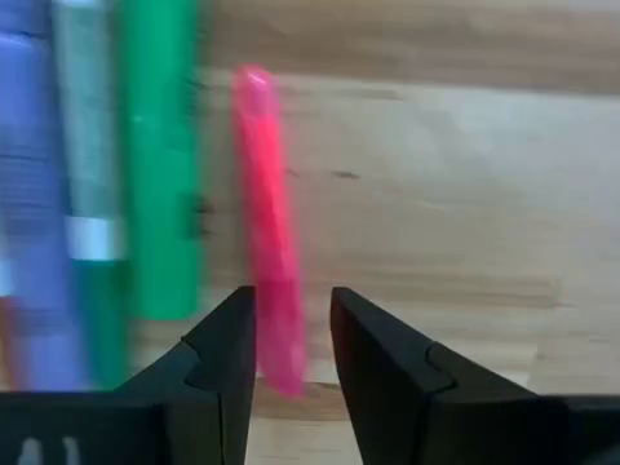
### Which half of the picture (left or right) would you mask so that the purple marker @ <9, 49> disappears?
Left

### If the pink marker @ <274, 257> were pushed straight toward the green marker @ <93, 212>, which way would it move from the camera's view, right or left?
Left

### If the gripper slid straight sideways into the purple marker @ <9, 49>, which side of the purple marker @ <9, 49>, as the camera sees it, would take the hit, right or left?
Right

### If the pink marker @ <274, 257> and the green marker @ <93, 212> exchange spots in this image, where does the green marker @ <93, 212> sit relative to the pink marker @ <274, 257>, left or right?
Right

